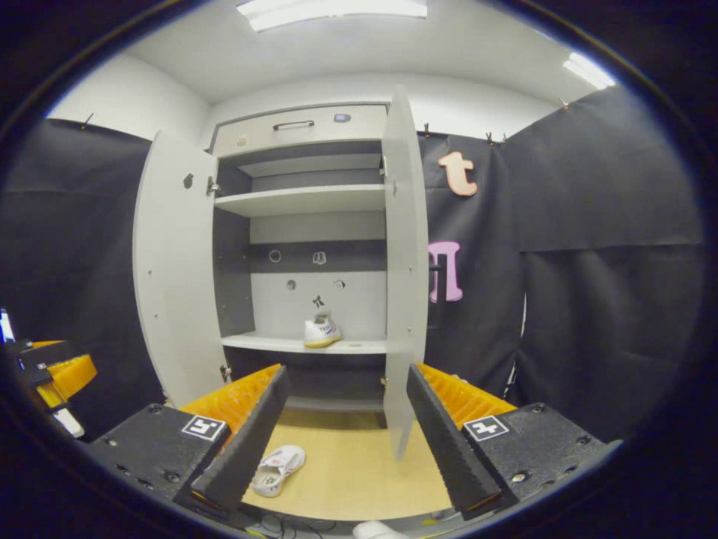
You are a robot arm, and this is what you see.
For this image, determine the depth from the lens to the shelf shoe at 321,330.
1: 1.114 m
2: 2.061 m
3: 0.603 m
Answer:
3
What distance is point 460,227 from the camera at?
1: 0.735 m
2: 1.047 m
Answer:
2
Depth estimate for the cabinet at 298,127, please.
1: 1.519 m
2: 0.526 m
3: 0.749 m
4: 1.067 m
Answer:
2
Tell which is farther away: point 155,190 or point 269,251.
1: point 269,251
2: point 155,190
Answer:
1
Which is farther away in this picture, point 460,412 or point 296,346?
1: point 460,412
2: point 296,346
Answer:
2
